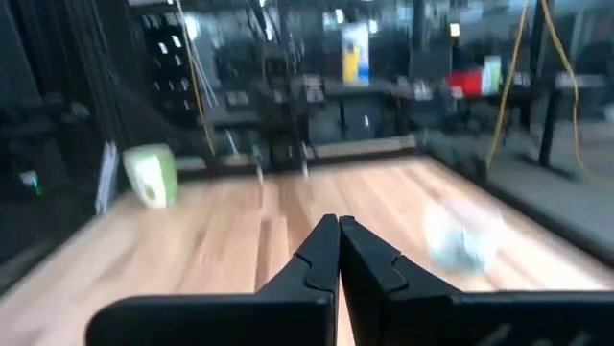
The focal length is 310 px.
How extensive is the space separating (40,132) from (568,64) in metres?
3.709

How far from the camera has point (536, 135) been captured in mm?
3146

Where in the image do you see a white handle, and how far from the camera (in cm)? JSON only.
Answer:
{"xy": [152, 175], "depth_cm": 55.9}

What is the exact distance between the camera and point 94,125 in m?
0.700

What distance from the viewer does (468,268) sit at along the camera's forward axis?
1.202 ft

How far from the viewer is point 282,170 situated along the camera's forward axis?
737mm

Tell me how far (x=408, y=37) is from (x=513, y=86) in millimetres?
1031

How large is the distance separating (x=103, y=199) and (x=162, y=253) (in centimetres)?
26.7

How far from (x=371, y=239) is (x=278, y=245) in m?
0.372

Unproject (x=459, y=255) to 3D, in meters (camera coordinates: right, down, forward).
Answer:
(0.184, 0.099, 0.379)

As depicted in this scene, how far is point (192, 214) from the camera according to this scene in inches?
21.57

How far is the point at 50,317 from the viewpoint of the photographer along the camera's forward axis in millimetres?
335

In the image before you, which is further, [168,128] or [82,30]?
[168,128]

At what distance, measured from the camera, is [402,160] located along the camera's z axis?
0.745 metres

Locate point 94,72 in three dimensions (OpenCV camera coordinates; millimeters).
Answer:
(-411, -194, 589)

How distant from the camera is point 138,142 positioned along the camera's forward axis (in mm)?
667

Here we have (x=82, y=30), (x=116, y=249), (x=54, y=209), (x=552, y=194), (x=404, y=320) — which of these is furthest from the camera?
(x=552, y=194)
